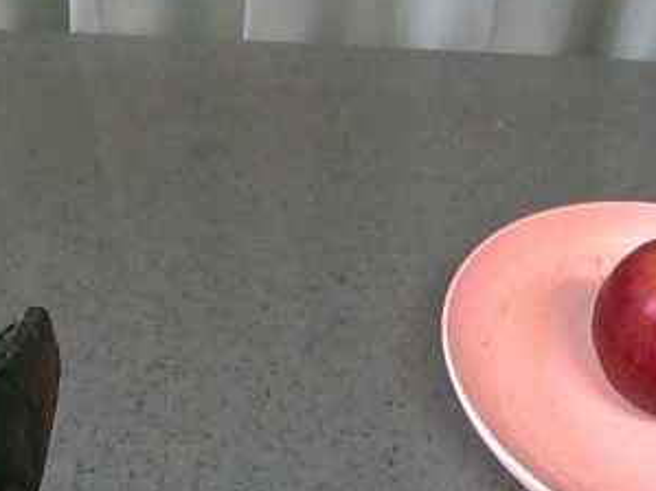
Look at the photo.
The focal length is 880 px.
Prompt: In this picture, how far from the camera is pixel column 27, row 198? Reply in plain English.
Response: I'd estimate 54.6 centimeters.

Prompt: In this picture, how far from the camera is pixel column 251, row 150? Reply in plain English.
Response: I'd estimate 59.1 centimeters.

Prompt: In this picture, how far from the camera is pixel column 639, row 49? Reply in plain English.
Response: I'd estimate 71.3 centimeters.

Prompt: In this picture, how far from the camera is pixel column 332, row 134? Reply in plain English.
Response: I'd estimate 60.8 centimeters.

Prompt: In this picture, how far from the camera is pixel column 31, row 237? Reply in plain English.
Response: I'd estimate 51.4 centimeters.

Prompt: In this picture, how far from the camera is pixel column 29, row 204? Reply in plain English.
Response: I'd estimate 54.1 centimeters.

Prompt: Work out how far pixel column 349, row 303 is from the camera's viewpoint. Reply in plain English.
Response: Estimated at 46.7 centimeters.

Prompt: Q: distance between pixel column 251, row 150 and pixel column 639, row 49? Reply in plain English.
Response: Around 34.7 centimeters, point to point.

